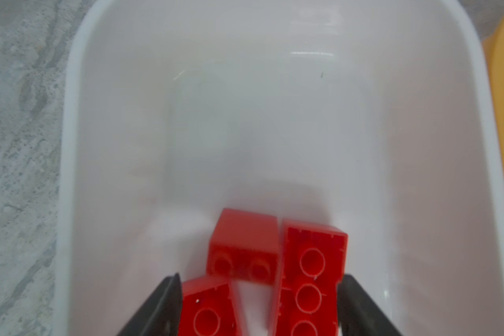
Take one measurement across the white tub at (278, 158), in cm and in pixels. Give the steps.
Real size ≈ 16.3 cm
Edges: (61, 158), (501, 158)
Apparent size = 501 − 61 = 440 px
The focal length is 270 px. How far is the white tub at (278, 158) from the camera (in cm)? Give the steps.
Depth = focal length × real size / apparent size = 270 × 16.3 / 440 = 10.0 cm
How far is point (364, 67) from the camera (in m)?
0.162
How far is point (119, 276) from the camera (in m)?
0.124
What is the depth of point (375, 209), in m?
0.157
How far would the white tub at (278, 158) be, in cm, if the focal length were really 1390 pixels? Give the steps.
Depth = focal length × real size / apparent size = 1390 × 16.3 / 440 = 51.5 cm
